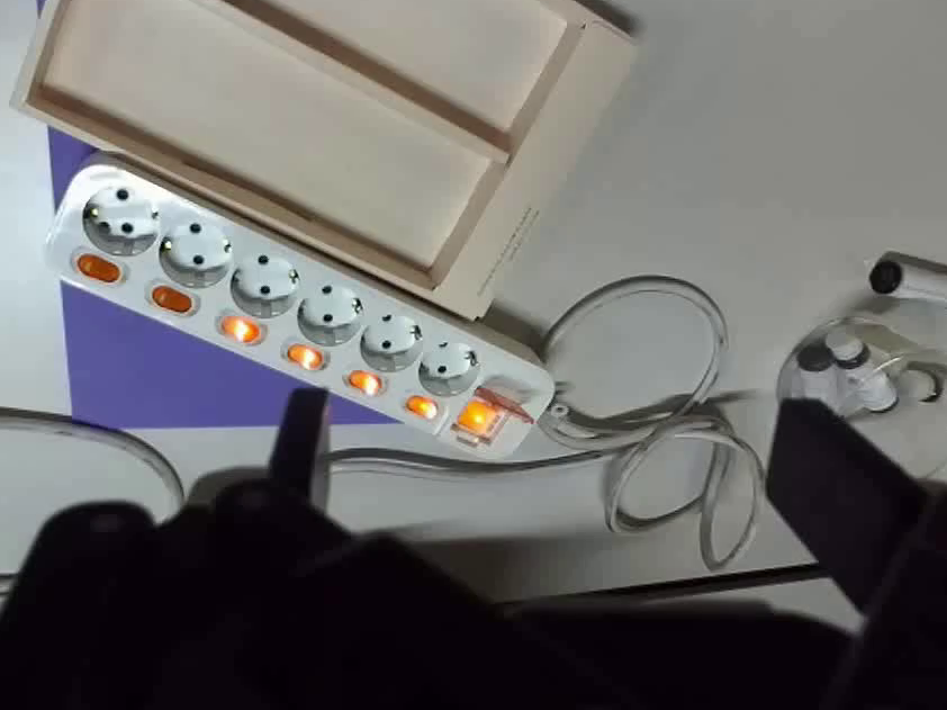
Q1. Which way, right or left, should you tell someone standing in front of the camera and facing it to turn so the power strip is straight ahead?
A1. right

Q2. To move the power strip off the picture by the shortest route, should it be slid right or left?
A2. left

